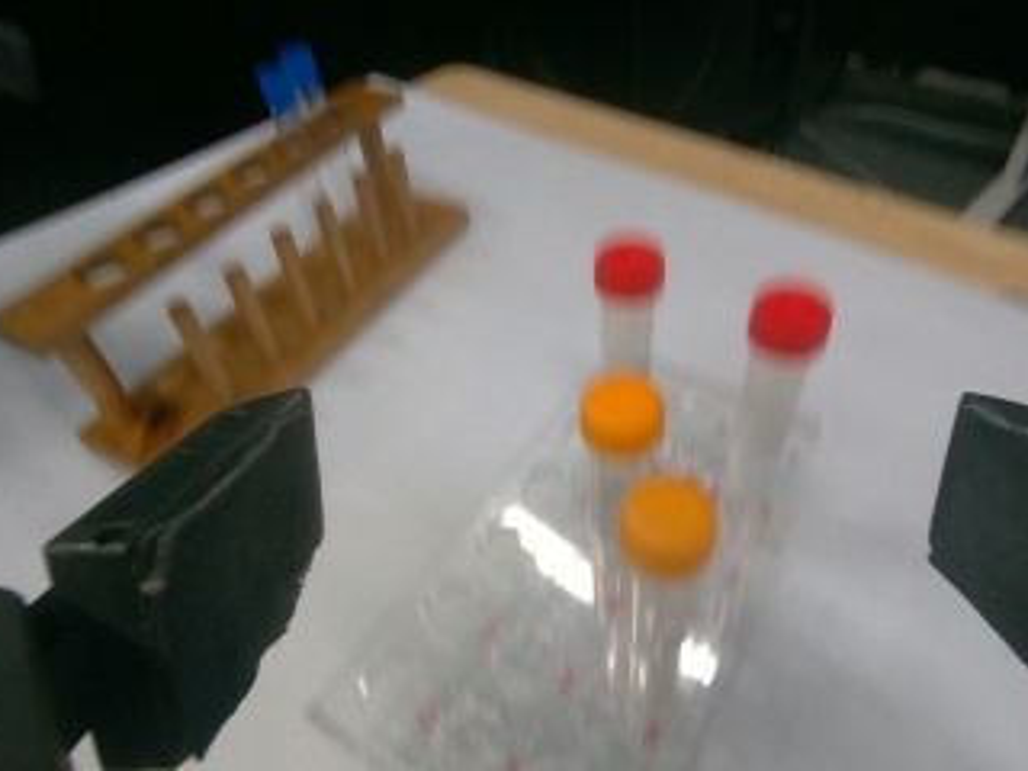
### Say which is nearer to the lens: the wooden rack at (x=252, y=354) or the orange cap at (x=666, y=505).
the orange cap

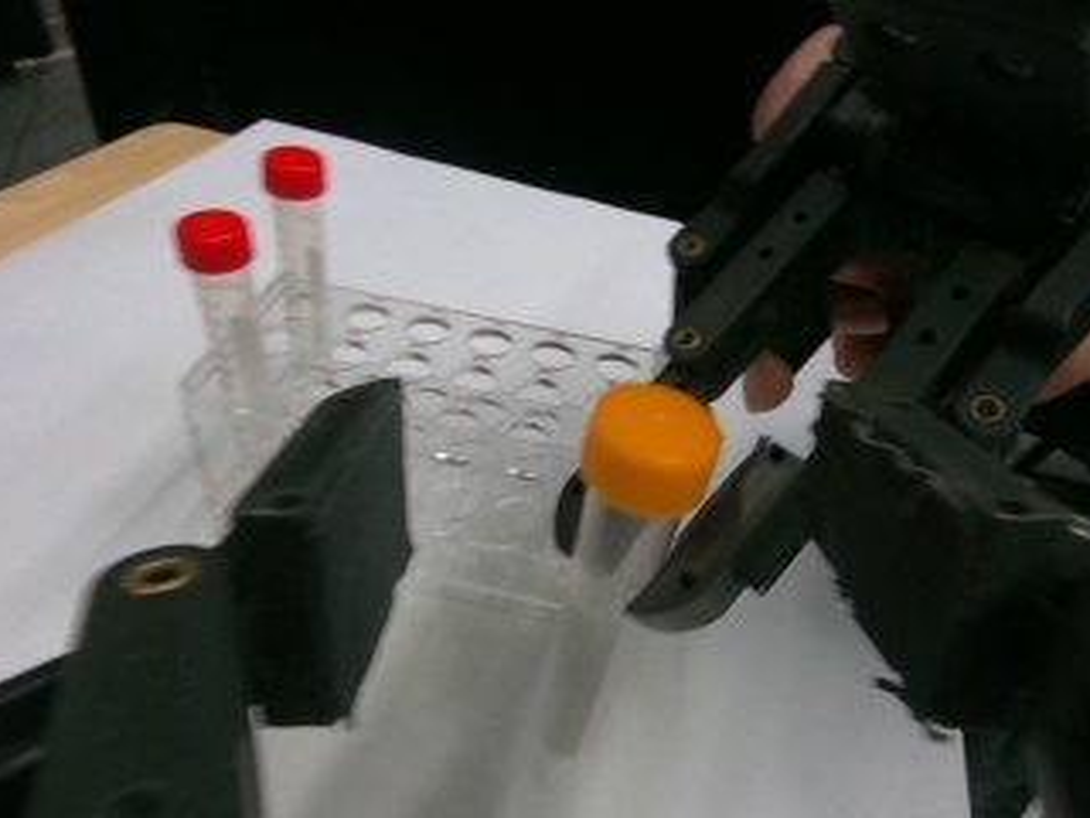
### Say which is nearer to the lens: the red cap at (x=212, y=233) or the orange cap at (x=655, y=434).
the orange cap

